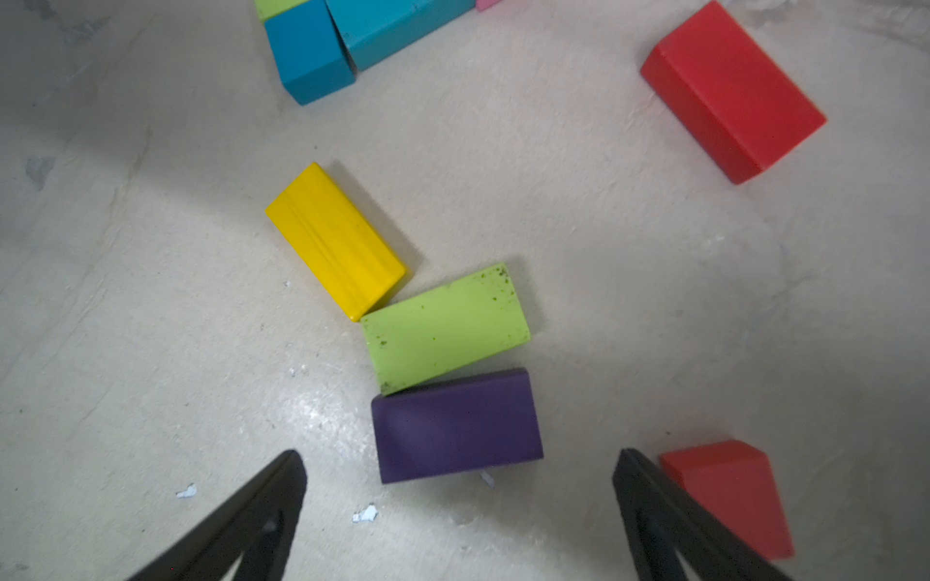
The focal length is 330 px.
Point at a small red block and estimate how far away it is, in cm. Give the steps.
Pixel: (718, 81)
Opposite edges: (676, 29), (783, 155)
Size in the image = sqrt((783 - 676)^2 + (155 - 29)^2) = 165 px
Real size: about 6.0 cm
Distance = focal length * real size / size in the image = 330 * 6.0 / 165 = 12.0 cm
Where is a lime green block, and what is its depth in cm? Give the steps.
Pixel: (463, 321)
Opposite edges: (371, 357), (518, 301)
Size in the image = sqrt((518 - 371)^2 + (357 - 301)^2) = 157 px
Real size: about 6.0 cm
Distance = focal length * real size / size in the image = 330 * 6.0 / 157 = 12.6 cm
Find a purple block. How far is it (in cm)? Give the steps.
Pixel: (463, 424)
Opposite edges: (375, 439), (535, 412)
Size in the image = sqrt((535 - 375)^2 + (439 - 412)^2) = 162 px
Real size: about 6.1 cm
Distance = focal length * real size / size in the image = 330 * 6.1 / 162 = 12.4 cm
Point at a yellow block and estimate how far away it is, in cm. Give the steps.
Pixel: (337, 243)
Opposite edges: (288, 186), (381, 297)
Size in the image = sqrt((381 - 288)^2 + (297 - 186)^2) = 145 px
Real size: about 6.0 cm
Distance = focal length * real size / size in the image = 330 * 6.0 / 145 = 13.7 cm
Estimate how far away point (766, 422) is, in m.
0.128
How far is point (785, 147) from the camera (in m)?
0.120
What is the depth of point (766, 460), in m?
0.115
